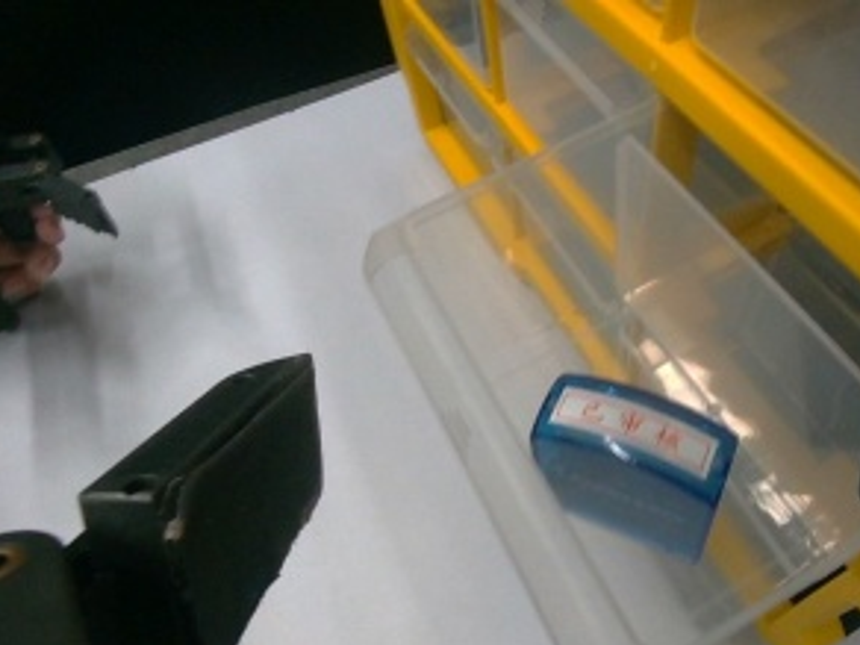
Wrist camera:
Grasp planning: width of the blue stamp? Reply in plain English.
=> Best guess: 45 mm.
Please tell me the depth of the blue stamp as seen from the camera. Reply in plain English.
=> 145 mm or so.
